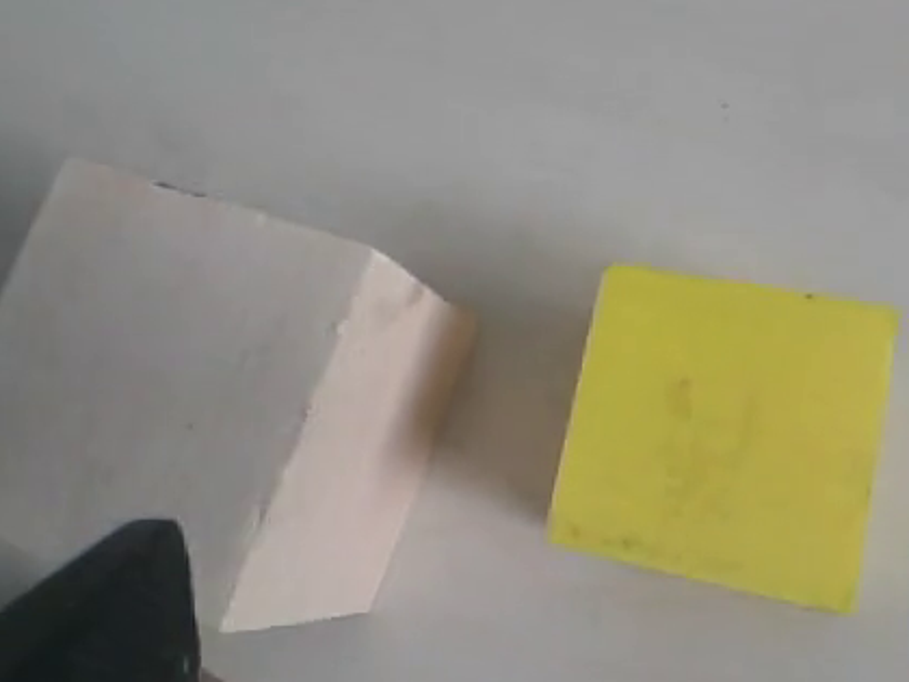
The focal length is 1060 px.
Where is the yellow cube at <728, 412> relative to the large cube at <217, 366> in the image, left or right?

right

Is it true that advancing the gripper 6 cm would make its fingertips undershoot the yellow cube at <728, 412>? (yes/no)

Yes

